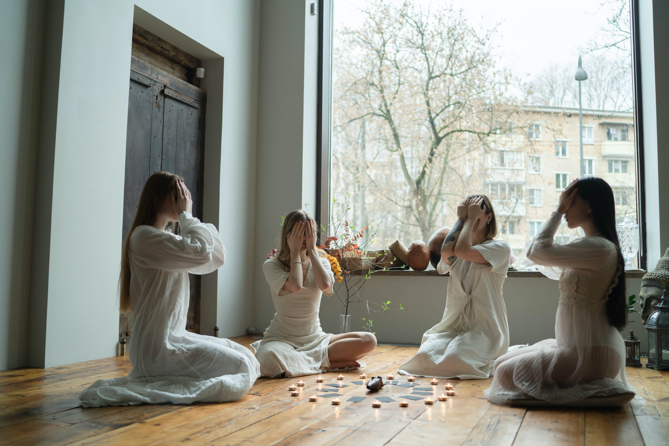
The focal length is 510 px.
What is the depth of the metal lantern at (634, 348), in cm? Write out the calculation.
Opposite edges: (631, 330), (633, 366)
Real span ~ 23.2 cm
Span in pixels = sqrt((633 - 631)**2 + (366 - 330)**2) = 36 px
Distance from the camera = focal length * real span / span in pixels = 510 * 23.2 / 36 = 328.7 cm
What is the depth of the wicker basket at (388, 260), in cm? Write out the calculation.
Opposite edges: (367, 252), (405, 265)
Real span ~ 35.0 cm
Span in pixels = sqrt((405 - 367)**2 + (265 - 252)**2) = 40 px
Distance from the camera = focal length * real span / span in pixels = 510 * 35.0 / 40 = 446.2 cm
